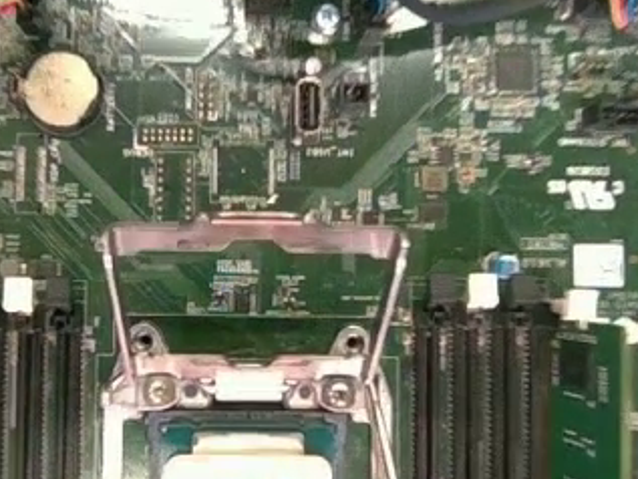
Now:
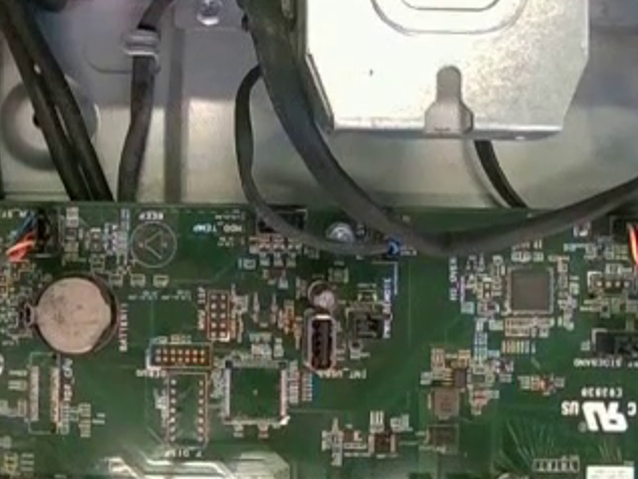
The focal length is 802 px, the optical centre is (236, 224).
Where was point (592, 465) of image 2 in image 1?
[580, 244]
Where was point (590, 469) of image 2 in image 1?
[578, 248]
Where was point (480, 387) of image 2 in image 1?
[467, 165]
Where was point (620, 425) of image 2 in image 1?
[607, 204]
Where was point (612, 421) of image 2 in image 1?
[599, 200]
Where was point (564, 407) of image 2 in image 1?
[551, 186]
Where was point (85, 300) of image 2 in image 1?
[73, 74]
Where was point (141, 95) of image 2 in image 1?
out of view
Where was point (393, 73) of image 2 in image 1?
out of view
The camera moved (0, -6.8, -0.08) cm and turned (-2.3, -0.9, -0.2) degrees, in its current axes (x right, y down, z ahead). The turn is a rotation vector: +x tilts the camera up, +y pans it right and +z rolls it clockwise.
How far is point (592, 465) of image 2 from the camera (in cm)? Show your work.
Same point in image 1: (580, 244)
Lens distortion: small
With the camera's turn undone = (580, 244) rotated by (2.3, 0.9, 0.2) degrees = (595, 213)
Parallax in y = 213 − 465 = -252 px
Pixels from centre = 213 − 224 = -11 px
Depth = (focal length × move down − pixels from centre × move ahead) / parallax = (802 × (-6.8) − (-11) × (-0.08)) / (-252) = (-5453.6 − 0.88) / (-252) = -5454.48 / (-252) = 21.6 cm
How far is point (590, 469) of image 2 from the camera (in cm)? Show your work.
Same point in image 1: (578, 248)
Lens distortion: small
With the camera's turn undone = (578, 248) rotated by (2.3, 0.9, 0.2) degrees = (593, 217)
Parallax in y = 217 − 469 = -252 px
Pixels from centre = 217 − 224 = -7 px
Depth = (focal length × move down − pixels from centre × move ahead) / parallax = (802 × (-6.8) − (-7) × (-0.08)) / (-252) = (-5453.6 − 0.56) / (-252) = -5454.16 / (-252) = 21.6 cm
